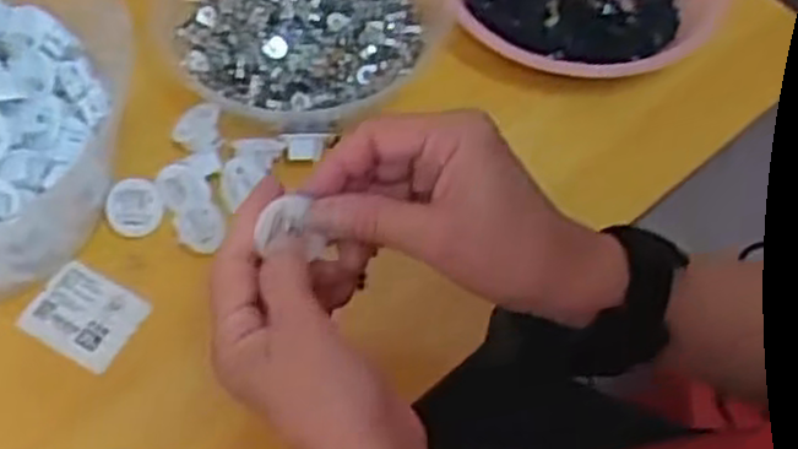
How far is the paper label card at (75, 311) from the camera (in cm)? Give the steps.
Edge pixels: (42, 289), (126, 345)
Physical size: about 5.5 cm
Size in the image = sqrt((126 - 42)^2 + (345 - 289)^2) = 101 px
Focal length: about 970 px
Distance from the camera = focal length * physical size / size in the image = 970 * 5.5 / 101 = 52.8 cm
